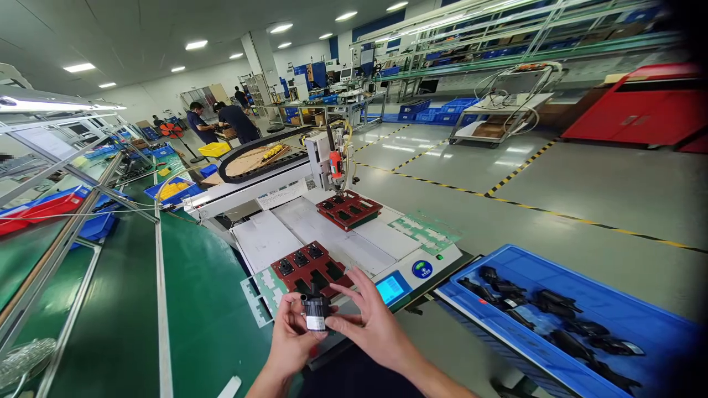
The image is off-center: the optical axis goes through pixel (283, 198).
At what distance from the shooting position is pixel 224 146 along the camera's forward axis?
110.61 inches

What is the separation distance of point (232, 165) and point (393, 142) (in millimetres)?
7597

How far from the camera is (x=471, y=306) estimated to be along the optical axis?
0.72 m

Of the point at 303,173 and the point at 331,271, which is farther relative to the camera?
the point at 303,173

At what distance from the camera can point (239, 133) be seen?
295.0cm

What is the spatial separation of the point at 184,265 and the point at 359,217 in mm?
1014

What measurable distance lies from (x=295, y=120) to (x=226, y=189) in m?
5.01

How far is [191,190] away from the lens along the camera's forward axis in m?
1.57

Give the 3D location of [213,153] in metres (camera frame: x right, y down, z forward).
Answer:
(-1.122, -0.951, 2.793)

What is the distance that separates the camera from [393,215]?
80.9cm

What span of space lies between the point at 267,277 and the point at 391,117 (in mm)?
5089

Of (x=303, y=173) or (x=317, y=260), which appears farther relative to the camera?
(x=303, y=173)

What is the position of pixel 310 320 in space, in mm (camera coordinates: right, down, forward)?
(46, 273, 295)

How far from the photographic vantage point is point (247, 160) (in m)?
2.24

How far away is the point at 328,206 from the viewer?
2.584ft

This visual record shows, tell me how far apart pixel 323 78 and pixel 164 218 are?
444.0 cm

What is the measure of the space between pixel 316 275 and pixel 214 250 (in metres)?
0.72

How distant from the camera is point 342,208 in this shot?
0.76m

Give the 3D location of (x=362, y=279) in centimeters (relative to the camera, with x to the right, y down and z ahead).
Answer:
(14.6, 19.9, 32.2)

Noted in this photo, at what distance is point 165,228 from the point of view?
1.41m
